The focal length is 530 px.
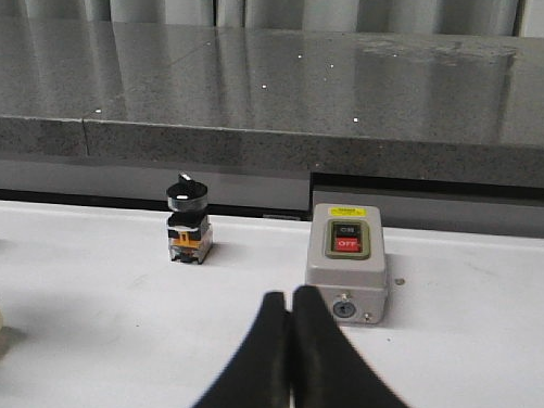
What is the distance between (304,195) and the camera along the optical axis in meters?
0.55

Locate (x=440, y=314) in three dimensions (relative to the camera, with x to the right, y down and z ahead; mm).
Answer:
(129, 85, 413)

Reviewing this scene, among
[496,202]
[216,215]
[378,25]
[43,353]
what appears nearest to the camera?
[43,353]

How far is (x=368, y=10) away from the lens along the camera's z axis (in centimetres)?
108.6

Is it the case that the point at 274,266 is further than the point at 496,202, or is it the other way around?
the point at 496,202

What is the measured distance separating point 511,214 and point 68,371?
1.332ft

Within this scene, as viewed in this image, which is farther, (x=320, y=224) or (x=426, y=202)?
(x=426, y=202)

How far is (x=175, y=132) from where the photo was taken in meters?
0.51

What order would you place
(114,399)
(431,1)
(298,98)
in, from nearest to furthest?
(114,399) < (298,98) < (431,1)

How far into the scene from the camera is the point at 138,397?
342 millimetres

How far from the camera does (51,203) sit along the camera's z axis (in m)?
0.58

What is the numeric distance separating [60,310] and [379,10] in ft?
3.02

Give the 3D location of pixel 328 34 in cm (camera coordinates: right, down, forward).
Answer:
(11.0, -33.2, 103.1)

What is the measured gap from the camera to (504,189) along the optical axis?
507 mm

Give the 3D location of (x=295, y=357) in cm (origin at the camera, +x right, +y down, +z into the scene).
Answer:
(0.4, 2.5, 8.8)

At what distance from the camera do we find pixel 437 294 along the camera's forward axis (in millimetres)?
434

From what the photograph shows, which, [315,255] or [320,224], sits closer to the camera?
[315,255]

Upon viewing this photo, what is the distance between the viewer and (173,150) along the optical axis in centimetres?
52.2

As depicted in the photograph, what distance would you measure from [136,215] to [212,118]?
0.13 metres

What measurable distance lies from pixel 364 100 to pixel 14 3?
96.0 centimetres

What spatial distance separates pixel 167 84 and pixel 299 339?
607 millimetres

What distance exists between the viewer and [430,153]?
483 millimetres

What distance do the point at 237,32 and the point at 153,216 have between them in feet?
1.94
